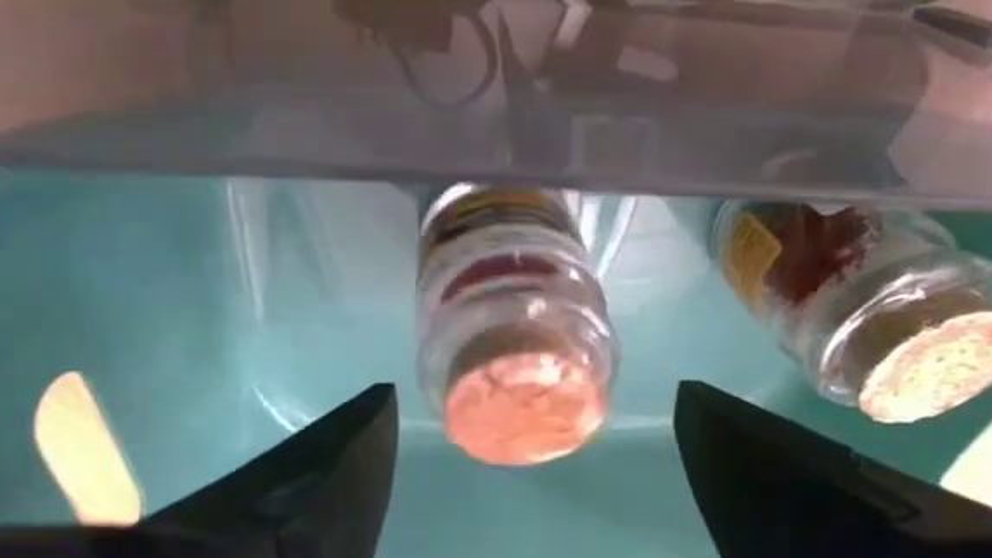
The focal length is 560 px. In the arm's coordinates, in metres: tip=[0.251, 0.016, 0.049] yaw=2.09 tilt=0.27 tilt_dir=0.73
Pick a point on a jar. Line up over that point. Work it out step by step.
Jar: at (516, 340)
Where the gripper would land: (539, 408)
Gap right in the image ~ -0.005 m
Gap up in the image ~ 0.023 m
Image right, in the arm's axes = (cos(yaw), sin(yaw)) = (cos(2.09), sin(2.09)) = (-0.496, 0.868)
Image up, in the arm's axes = (-sin(yaw), cos(yaw)) = (-0.868, -0.496)
Move = gap right * image right + gap up * image up = -0.005 * (-0.496, 0.868) + 0.023 * (-0.868, -0.496) = (-0.017, -0.016) m
New position = tip + move = (0.251, 0.016) + (-0.017, -0.016) = (0.234, 0.000) m
Distance to move = sqrt((-0.017)**2 + (-0.016)**2) = 0.023 m
Lined up already (within 0.02 m)? 0.023 >= 0.02, so no
